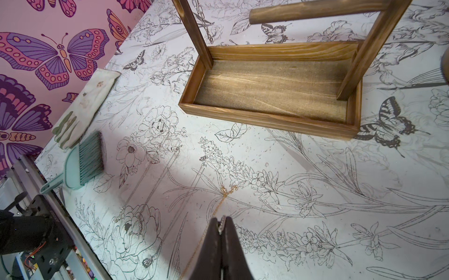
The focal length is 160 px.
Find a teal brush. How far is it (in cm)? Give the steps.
Position in the image: (83, 165)
Endpoints: (42, 193), (101, 149)
Apparent span = √((101 − 42)² + (193 − 149)²) = 74 px
Actual span ≈ 19.1 cm
Distance = focal length × actual span / apparent span = 160 × 19.1 / 74 = 41.3 cm
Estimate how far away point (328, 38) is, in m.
0.315
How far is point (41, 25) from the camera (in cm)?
45.6
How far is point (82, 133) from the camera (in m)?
0.445
